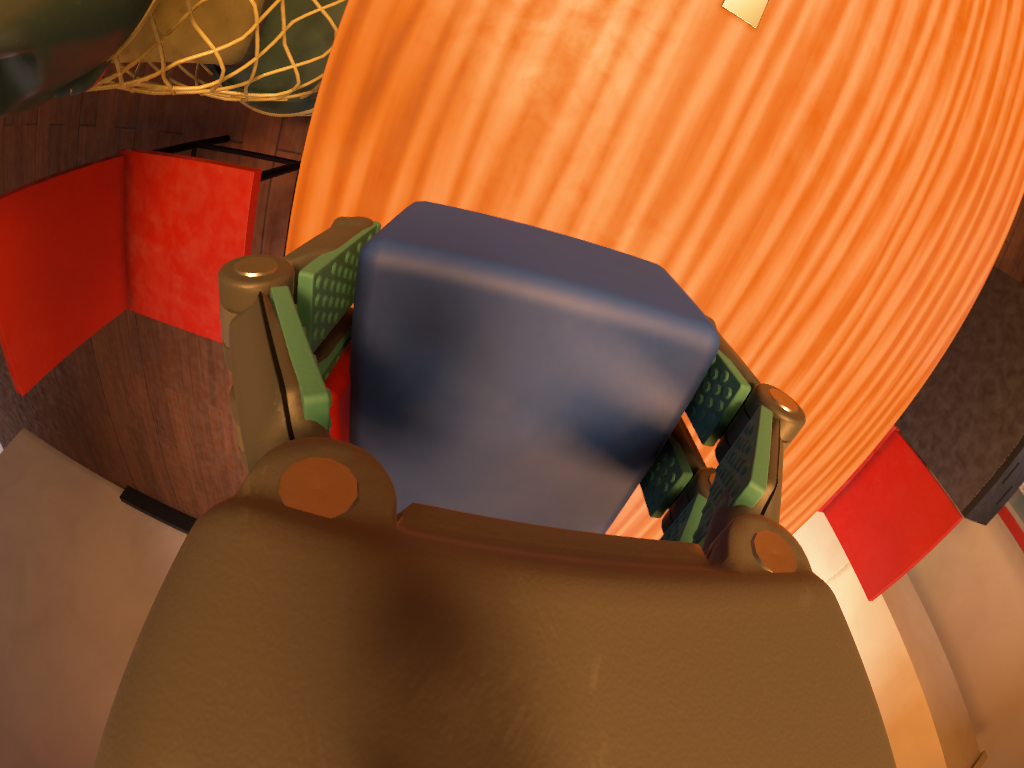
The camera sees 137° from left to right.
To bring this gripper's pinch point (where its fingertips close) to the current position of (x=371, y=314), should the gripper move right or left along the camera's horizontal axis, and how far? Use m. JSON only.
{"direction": "left", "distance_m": 0.032}

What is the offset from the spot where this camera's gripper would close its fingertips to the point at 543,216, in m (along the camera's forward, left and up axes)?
(0.311, -0.033, 0.170)

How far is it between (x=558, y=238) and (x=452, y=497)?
84 mm

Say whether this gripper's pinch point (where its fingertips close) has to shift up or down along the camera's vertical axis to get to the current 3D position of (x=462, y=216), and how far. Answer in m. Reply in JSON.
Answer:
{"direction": "up", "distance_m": 0.036}

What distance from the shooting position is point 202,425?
174.3cm

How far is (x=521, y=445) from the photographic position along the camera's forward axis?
11.2cm

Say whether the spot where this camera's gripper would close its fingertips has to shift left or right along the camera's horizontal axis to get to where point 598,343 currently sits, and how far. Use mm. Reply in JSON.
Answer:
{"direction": "right", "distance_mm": 19}

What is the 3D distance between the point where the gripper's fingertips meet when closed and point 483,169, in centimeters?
35.5

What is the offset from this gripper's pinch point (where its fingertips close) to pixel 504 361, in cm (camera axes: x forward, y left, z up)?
(-3.1, 0.3, -0.7)

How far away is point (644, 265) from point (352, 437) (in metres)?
0.101

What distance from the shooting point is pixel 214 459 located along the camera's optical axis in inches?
73.85

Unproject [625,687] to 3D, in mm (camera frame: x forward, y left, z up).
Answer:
(28, -9, -24)

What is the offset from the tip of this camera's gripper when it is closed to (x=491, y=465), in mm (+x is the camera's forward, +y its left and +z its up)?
(-12, 7, -35)

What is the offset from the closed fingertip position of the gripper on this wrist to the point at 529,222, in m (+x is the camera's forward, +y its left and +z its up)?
(0.315, -0.018, 0.164)

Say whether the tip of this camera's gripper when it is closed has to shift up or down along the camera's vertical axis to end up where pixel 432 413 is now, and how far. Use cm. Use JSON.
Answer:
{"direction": "down", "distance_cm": 2.0}

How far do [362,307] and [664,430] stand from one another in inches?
3.25

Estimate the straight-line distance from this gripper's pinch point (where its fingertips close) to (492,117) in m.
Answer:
0.361

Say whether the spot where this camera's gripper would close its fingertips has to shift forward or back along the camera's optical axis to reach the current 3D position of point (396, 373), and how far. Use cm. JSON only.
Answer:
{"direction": "back", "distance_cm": 2.9}

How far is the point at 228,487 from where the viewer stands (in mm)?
1999

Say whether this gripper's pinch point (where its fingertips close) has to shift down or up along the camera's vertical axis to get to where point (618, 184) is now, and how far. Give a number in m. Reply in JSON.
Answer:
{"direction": "up", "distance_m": 0.203}
